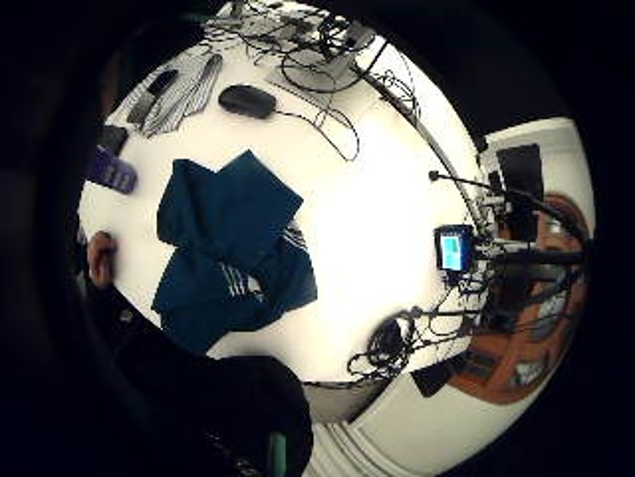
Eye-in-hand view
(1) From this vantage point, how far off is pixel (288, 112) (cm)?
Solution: 23.6cm.
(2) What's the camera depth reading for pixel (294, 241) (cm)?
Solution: 21.5cm.
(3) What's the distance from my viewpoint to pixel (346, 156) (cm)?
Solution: 27.7cm.
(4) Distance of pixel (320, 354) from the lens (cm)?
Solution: 25.0cm.
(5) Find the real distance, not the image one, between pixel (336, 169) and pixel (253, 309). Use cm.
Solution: 27.0cm.
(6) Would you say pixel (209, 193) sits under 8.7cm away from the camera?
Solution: No.
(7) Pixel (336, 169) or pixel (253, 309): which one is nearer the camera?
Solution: Pixel (253, 309).
